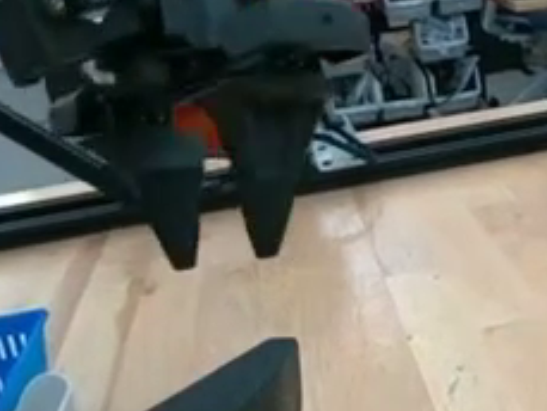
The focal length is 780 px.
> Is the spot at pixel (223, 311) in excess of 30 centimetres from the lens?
Yep.
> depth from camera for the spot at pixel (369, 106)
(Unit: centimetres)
239.1 centimetres.
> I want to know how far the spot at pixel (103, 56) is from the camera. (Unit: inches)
13.6 inches.
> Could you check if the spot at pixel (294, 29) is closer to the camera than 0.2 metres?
Nope.
